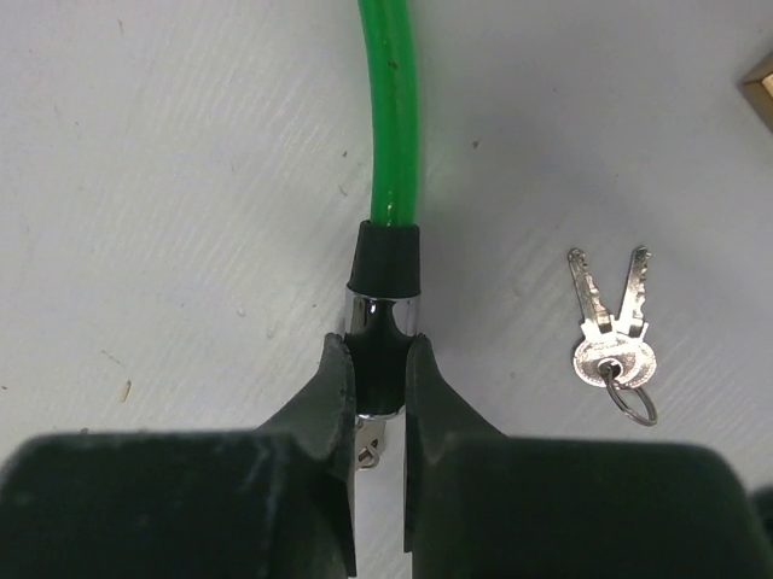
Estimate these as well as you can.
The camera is 0.144 meters above the table.
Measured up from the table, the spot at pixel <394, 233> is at 0.016 meters.
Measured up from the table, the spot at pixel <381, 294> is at 0.019 meters.
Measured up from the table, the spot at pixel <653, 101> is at 0.000 meters.
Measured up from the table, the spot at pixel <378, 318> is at 0.019 meters.
